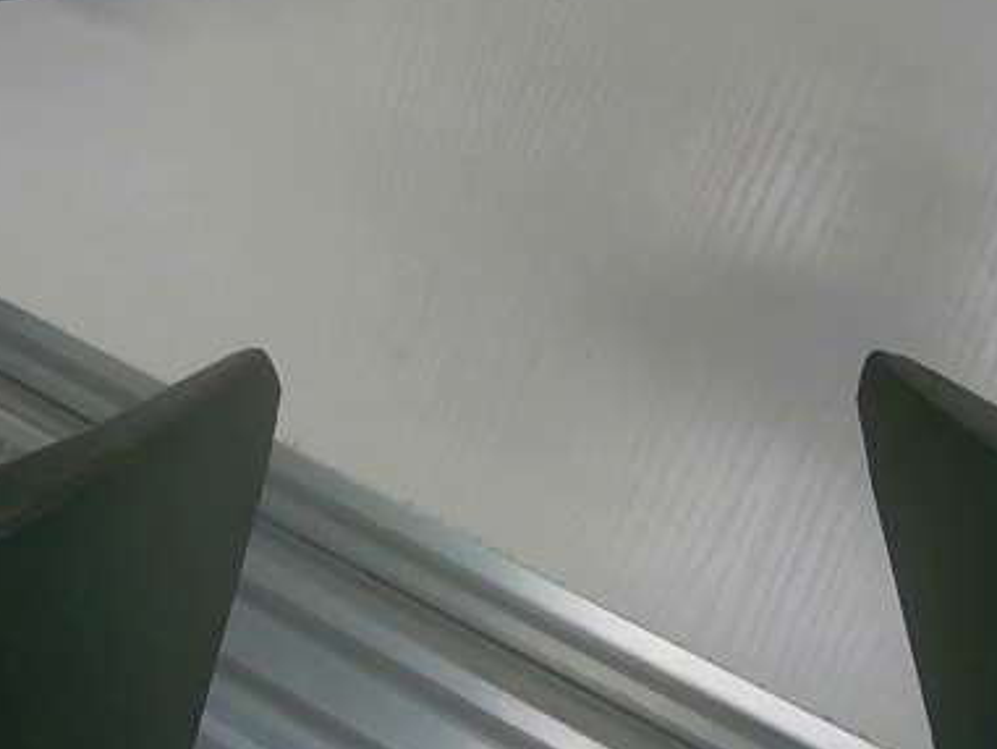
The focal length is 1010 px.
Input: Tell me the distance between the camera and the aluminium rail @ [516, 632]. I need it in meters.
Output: 0.321
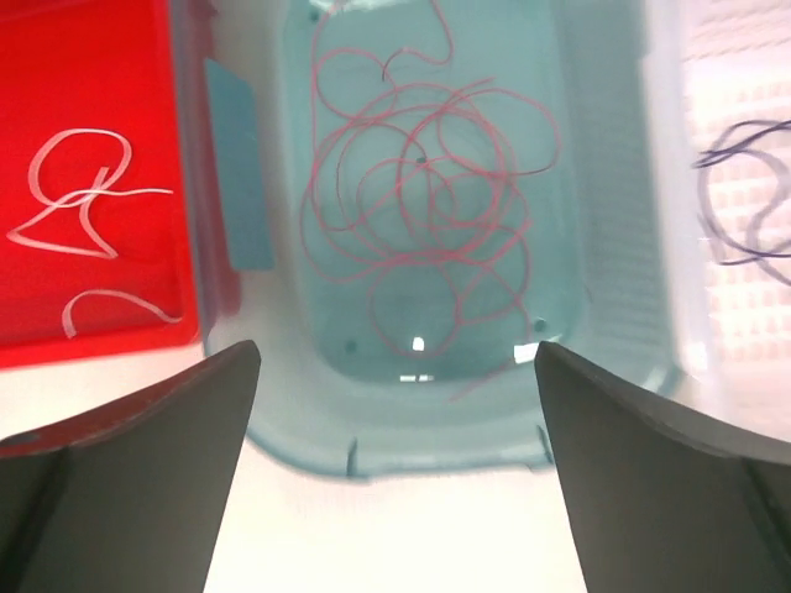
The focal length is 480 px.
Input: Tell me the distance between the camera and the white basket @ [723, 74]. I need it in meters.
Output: 0.302
